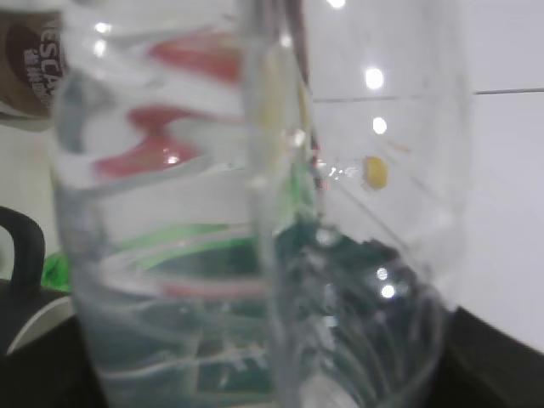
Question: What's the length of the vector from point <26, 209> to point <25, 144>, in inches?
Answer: ~1.5 inches

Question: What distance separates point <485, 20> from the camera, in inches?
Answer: The depth is 17.7 inches.

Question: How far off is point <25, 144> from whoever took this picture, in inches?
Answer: The camera is 9.4 inches from point <25, 144>.

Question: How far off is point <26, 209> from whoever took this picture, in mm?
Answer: Its depth is about 239 millimeters.

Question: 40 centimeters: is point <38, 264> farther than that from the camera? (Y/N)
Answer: N

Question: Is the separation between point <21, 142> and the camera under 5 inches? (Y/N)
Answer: N

